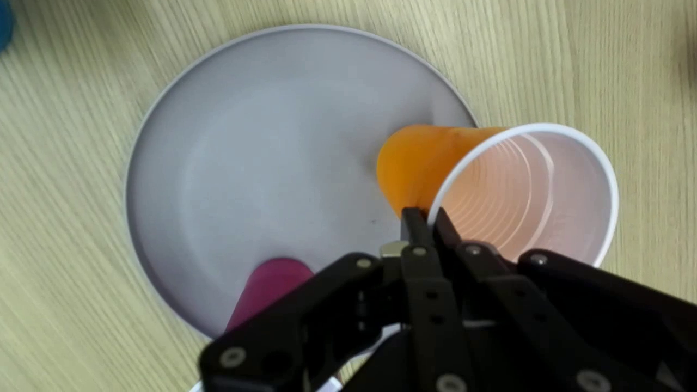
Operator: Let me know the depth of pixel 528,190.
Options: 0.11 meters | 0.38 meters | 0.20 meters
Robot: 0.20 meters
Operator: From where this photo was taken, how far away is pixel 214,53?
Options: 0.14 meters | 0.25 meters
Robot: 0.25 meters
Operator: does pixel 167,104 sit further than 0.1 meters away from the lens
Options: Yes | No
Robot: Yes
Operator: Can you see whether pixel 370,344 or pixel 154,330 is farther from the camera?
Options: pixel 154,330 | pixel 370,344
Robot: pixel 154,330
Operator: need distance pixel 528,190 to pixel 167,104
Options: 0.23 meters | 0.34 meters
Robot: 0.23 meters
